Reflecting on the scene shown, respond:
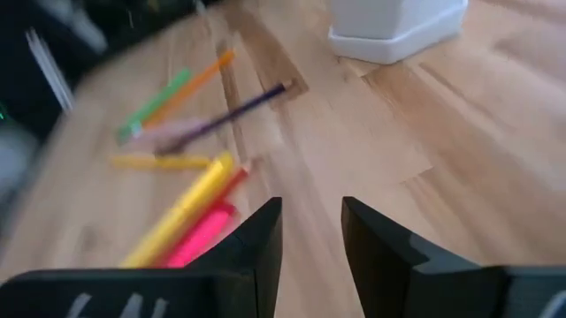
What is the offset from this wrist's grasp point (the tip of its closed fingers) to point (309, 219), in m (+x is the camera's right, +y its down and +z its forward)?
(0.004, 0.022, 0.086)

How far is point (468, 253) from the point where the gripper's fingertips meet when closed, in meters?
0.096

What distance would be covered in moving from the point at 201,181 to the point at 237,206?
0.145 ft

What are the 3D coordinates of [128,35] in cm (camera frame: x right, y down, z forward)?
(-34.6, -26.9, 61.7)

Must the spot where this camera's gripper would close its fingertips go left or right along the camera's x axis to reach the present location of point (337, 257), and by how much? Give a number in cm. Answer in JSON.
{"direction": "right", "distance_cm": 1.9}

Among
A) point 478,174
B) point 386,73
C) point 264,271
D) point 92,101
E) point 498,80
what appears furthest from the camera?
point 92,101

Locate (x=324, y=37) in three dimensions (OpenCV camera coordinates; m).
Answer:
(0.042, -0.141, 0.331)

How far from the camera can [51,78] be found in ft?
1.842

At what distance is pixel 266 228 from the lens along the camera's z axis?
7.7cm

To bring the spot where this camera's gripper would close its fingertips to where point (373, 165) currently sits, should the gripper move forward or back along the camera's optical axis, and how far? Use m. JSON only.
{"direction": "forward", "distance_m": 0.091}

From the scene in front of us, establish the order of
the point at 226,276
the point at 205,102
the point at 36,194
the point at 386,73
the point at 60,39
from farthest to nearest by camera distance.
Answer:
the point at 60,39
the point at 36,194
the point at 205,102
the point at 386,73
the point at 226,276

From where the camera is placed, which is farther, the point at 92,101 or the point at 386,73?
the point at 92,101

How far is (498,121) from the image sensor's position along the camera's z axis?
0.184 metres

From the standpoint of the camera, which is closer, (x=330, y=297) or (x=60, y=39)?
(x=330, y=297)

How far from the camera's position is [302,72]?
12.00 inches

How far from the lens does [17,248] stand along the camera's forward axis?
0.311 m

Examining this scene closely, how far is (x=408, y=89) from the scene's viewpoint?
0.758 feet

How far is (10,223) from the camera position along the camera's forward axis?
1.155 ft

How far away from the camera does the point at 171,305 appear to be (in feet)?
0.116

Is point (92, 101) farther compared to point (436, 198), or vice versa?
point (92, 101)

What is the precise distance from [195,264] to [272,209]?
0.035 meters

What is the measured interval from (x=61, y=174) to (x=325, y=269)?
0.393 m

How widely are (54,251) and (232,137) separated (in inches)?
8.31

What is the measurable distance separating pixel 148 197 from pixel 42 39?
53.3 cm

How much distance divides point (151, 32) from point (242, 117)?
1.512 ft

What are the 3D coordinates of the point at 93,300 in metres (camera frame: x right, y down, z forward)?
(-0.024, 0.017, 0.035)

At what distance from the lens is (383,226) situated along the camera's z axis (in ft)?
0.258
